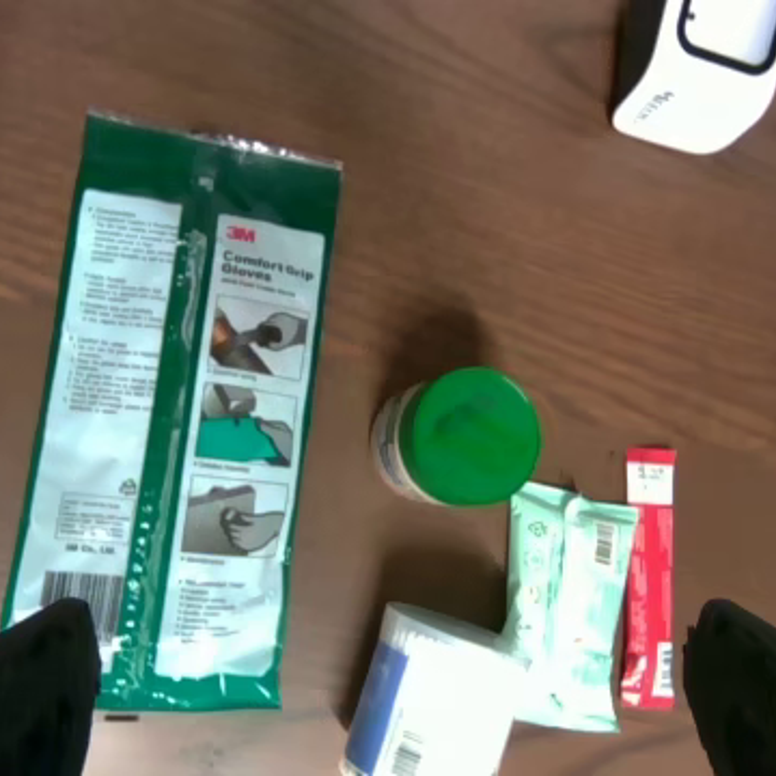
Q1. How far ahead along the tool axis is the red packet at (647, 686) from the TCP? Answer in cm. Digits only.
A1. 22.7

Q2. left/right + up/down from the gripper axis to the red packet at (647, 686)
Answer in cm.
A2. right 15.5 / down 27.3

